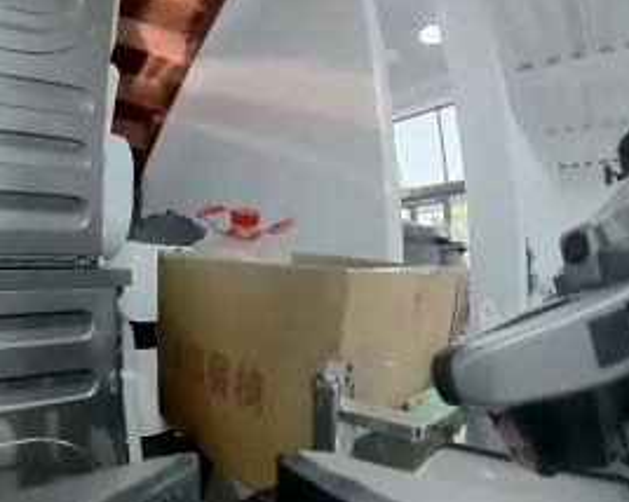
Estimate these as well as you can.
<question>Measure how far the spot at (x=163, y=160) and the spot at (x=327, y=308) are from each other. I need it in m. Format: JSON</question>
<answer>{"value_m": 1.94}</answer>
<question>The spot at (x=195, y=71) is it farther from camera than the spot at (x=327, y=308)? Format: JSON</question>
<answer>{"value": true}</answer>
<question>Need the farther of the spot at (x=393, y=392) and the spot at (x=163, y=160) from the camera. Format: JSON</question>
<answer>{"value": "spot at (x=163, y=160)"}</answer>
